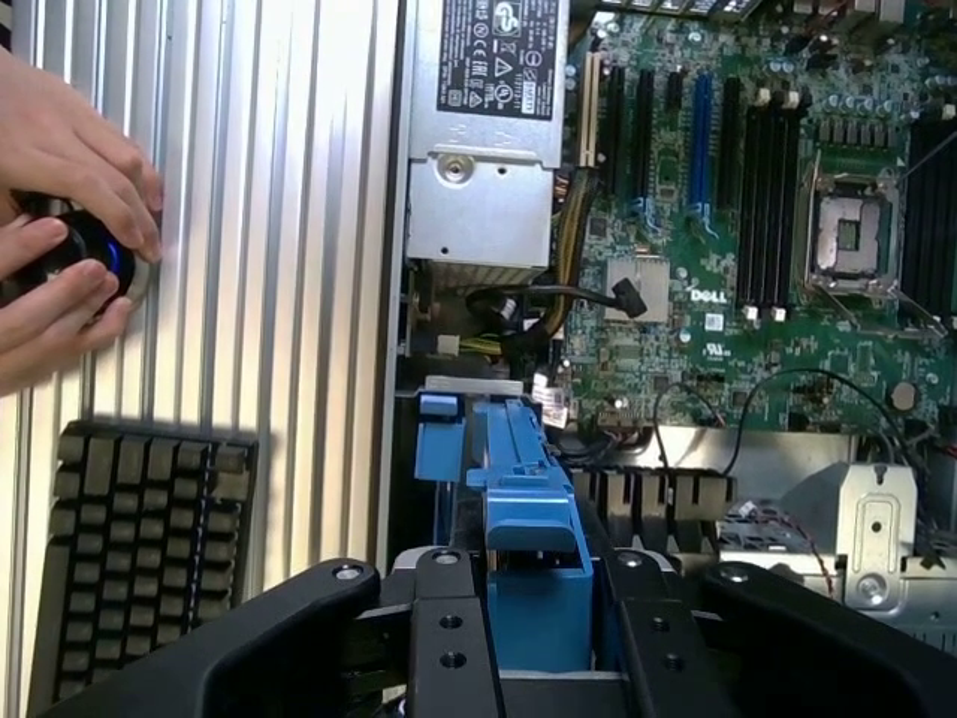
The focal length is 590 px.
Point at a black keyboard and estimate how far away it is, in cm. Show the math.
Position in the image: (151, 507)
Edges: (45, 566), (237, 589)
Size in pixels = √((237 - 45)² + (589 - 566)²) = 193 px
Actual size ≈ 12.3 cm
Depth = focal length × actual size / size in pixels = 590 × 12.3 / 193 = 37.6 cm
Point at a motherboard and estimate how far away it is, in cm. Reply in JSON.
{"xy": [772, 156], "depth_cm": 41.7}
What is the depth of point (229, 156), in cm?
42.0
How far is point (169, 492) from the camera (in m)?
0.39
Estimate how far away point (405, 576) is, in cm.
10.7
